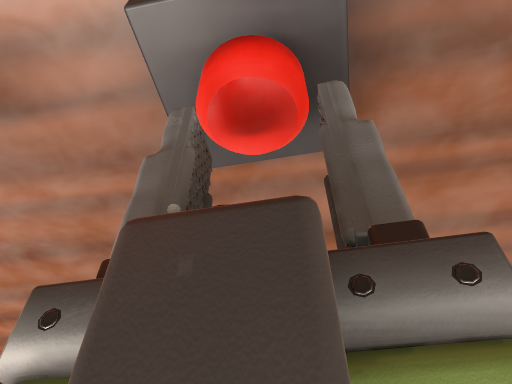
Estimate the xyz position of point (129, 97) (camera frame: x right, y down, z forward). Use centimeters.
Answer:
(-8.1, -6.0, 24.3)

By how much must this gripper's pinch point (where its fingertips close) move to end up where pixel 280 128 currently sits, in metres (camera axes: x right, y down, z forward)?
(0.010, -0.002, 0.023)

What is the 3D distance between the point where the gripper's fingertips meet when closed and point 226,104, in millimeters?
24

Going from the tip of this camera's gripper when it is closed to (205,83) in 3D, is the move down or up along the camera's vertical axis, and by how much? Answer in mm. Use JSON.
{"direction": "up", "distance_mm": 21}

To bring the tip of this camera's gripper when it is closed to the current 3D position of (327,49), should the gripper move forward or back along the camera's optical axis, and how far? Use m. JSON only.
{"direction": "forward", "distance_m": 0.029}

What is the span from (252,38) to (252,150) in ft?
0.171

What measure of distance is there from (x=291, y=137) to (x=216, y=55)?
5.2 cm

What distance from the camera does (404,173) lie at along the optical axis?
0.289 meters

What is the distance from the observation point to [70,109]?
0.249 meters

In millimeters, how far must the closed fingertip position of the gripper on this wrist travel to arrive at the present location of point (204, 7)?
63

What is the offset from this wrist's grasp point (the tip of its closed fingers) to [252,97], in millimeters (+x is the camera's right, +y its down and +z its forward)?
(-3, -14, 11)

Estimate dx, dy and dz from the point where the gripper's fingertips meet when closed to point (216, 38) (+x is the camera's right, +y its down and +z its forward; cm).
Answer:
(-2.1, -4.5, 2.5)

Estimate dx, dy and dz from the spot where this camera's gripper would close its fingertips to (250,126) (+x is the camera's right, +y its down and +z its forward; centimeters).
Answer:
(-0.4, -0.2, 1.9)

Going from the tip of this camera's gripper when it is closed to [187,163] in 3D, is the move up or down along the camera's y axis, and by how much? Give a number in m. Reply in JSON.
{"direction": "down", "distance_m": 0.018}

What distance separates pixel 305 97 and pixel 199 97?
0.049m

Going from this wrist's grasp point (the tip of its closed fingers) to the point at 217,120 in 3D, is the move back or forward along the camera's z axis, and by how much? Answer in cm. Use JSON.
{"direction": "forward", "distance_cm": 2.0}

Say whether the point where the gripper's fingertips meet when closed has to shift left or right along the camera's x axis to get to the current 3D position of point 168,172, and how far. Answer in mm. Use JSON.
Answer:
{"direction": "left", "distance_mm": 30}

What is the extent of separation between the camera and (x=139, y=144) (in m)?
0.269

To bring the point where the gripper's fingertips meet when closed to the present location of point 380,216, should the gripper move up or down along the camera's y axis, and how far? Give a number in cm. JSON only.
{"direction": "down", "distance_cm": 3.3}

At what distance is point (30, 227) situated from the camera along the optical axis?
0.328m
